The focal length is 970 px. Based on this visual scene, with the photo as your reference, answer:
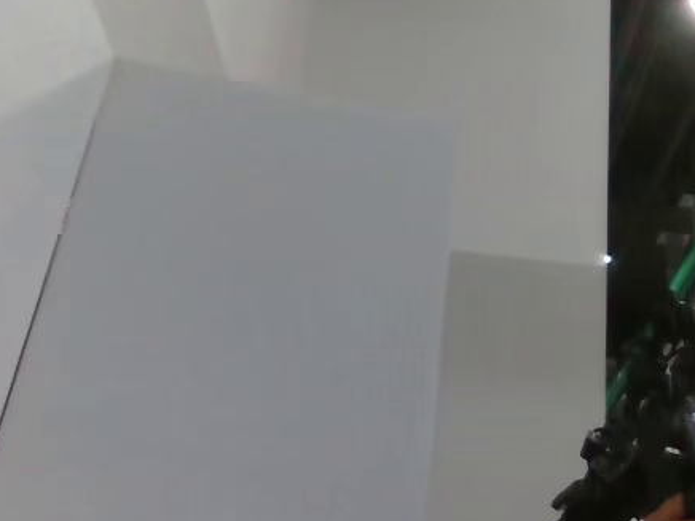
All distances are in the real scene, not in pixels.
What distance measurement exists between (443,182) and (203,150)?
0.838ft

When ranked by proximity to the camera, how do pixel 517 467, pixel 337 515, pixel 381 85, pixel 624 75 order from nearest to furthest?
pixel 337 515, pixel 517 467, pixel 381 85, pixel 624 75

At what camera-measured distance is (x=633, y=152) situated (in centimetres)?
464.7

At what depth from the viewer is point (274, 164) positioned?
3.344 ft

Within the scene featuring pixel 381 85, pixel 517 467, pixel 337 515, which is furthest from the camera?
pixel 381 85

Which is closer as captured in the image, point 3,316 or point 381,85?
point 3,316

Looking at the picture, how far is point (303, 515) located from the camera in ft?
2.768

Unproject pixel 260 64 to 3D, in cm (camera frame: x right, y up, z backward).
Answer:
(-16.8, 38.0, -188.0)

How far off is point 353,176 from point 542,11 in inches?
59.14

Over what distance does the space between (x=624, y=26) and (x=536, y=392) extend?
2515mm

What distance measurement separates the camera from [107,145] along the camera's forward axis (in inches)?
39.94

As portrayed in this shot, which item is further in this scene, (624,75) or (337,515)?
(624,75)

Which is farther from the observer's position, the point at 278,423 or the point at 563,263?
the point at 563,263

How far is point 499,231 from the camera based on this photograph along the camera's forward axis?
6.806 ft

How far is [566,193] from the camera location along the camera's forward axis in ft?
6.936

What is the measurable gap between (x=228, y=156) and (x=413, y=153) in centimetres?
19.6

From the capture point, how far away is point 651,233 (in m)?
5.169

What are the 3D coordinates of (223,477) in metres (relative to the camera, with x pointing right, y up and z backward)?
(-0.109, -0.192, -0.858)

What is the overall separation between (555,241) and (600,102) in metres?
0.383

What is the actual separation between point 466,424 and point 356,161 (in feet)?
3.232

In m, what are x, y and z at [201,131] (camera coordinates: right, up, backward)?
(-0.155, 0.138, -1.033)

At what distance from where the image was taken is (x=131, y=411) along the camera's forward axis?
0.884m

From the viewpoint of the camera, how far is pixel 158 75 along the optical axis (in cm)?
106.1
